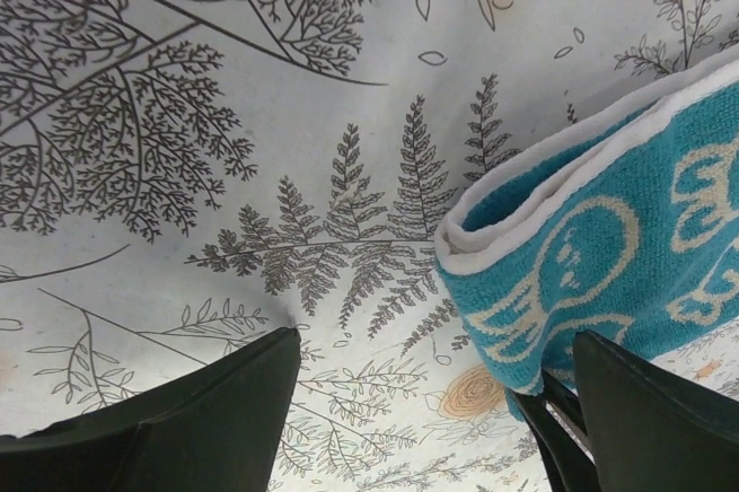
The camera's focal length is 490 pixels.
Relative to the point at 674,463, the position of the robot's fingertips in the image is higher.
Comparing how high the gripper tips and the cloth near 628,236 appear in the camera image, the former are lower.
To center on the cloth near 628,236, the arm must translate right.
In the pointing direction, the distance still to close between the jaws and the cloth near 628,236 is 31 mm.
